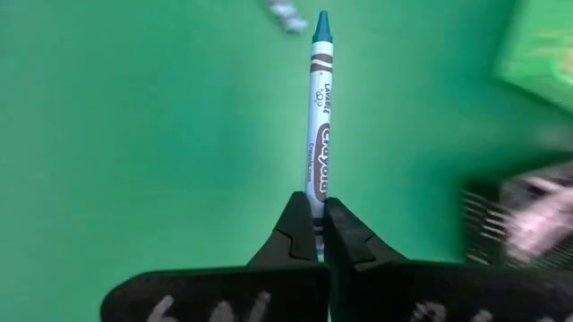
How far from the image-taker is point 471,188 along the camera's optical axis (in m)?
0.244

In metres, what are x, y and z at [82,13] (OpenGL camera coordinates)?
(-0.120, 0.086, -0.166)

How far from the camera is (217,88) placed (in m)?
0.187

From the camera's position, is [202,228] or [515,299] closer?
[515,299]

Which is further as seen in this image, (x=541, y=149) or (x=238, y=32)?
(x=541, y=149)

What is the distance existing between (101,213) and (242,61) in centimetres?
12.9

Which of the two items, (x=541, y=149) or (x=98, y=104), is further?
(x=541, y=149)

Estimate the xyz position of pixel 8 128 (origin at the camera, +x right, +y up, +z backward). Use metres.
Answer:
(-0.157, 0.019, -0.160)

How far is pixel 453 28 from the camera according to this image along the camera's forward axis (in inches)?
8.69

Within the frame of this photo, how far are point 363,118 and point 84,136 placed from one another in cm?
18.2

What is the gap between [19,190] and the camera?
6.45 inches

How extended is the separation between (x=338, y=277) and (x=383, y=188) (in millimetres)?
169

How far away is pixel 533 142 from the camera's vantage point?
0.837 ft

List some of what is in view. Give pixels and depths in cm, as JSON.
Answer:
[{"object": "light blue crayon", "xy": [320, 117], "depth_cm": 10.1}]

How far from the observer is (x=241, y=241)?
202mm

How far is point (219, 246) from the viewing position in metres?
0.198

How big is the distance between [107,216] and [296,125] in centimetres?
13.3

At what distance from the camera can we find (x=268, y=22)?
7.39 inches
